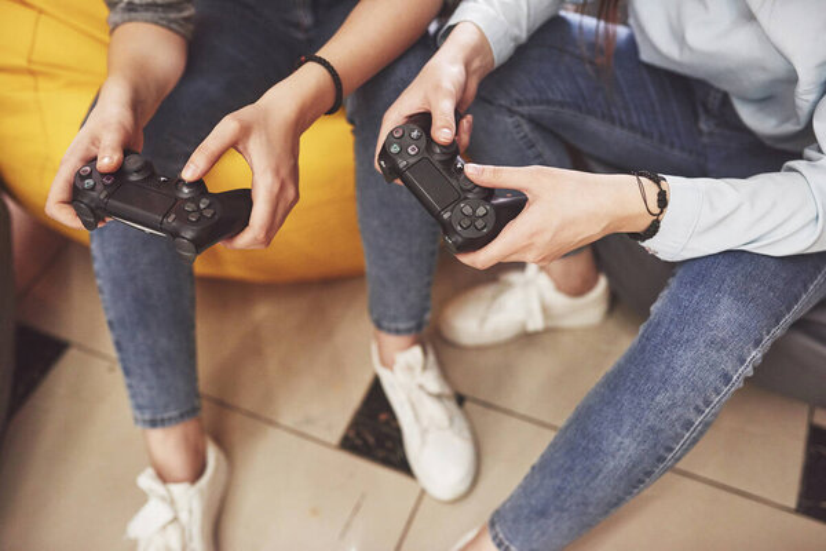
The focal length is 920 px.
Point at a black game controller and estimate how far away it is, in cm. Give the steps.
Location: (160, 204)
Edges: (73, 186), (245, 223)
Size in the image = √((245 − 73)² + (223 − 186)²) = 176 px
True size ≈ 15.2 cm
Distance from the camera = focal length × true size ÷ size in the image = 920 × 15.2 ÷ 176 = 79.5 cm
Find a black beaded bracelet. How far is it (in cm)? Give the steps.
Location: (649, 210)
Edges: (647, 240), (653, 172)
Size in the image = √((653 − 647)² + (240 − 172)²) = 68 px
True size ≈ 6.2 cm
Distance from the camera = focal length × true size ÷ size in the image = 920 × 6.2 ÷ 68 = 83.9 cm
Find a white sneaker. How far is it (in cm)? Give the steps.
Location: (519, 309)
Edges: (439, 320), (609, 295)
Size in the image = √((609 − 439)² + (320 − 295)²) = 172 px
True size ≈ 22.3 cm
Distance from the camera = focal length × true size ÷ size in the image = 920 × 22.3 ÷ 172 = 119.3 cm
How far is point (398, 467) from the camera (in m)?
1.110
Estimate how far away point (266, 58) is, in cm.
98.2
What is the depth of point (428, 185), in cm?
80.1
